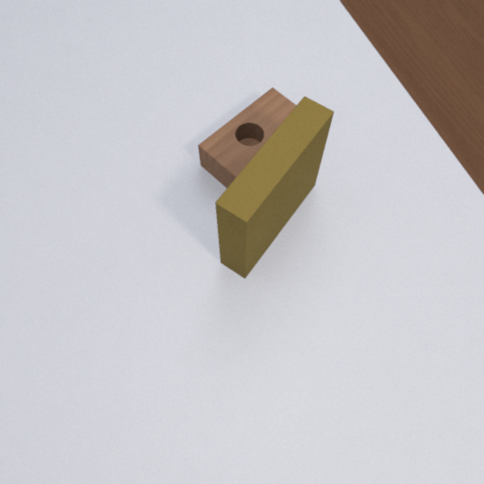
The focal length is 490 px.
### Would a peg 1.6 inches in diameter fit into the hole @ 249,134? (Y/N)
N

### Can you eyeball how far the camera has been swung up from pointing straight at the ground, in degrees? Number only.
26

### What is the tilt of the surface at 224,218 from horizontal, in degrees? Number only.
90

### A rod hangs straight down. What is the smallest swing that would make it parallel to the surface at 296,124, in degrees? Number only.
90

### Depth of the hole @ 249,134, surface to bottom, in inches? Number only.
0.8

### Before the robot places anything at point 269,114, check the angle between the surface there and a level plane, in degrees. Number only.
0

